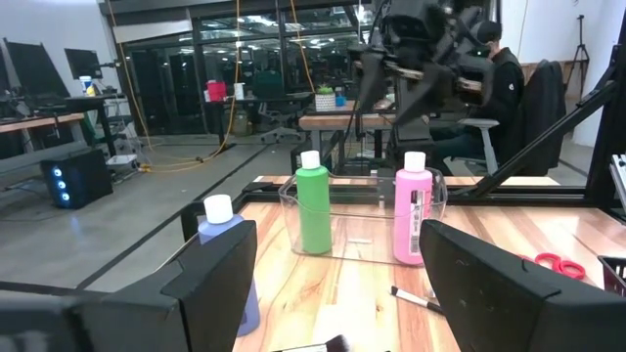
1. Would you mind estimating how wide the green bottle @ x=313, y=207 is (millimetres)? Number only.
48
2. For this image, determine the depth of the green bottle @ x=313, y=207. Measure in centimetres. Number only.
48.6
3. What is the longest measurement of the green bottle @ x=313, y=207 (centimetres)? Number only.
16.7
